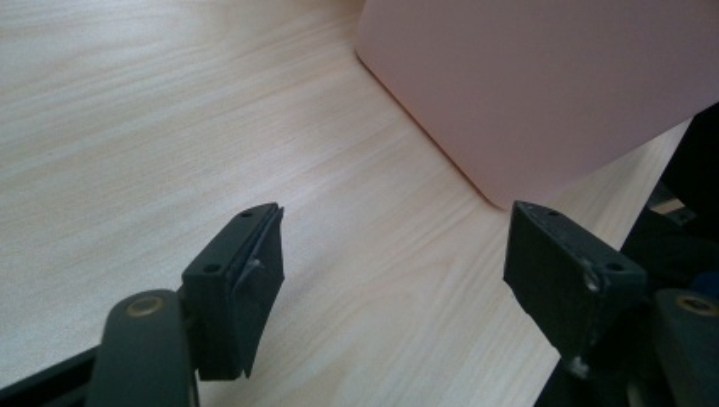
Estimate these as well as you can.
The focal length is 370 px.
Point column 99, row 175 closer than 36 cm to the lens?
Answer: Yep.
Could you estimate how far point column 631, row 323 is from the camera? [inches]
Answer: About 2.7 in.
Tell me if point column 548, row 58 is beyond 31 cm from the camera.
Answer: Nope.
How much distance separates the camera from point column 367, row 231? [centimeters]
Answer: About 18.2 cm.
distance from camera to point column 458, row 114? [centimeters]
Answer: About 19.6 cm.
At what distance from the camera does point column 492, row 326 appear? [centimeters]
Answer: About 18.4 cm.
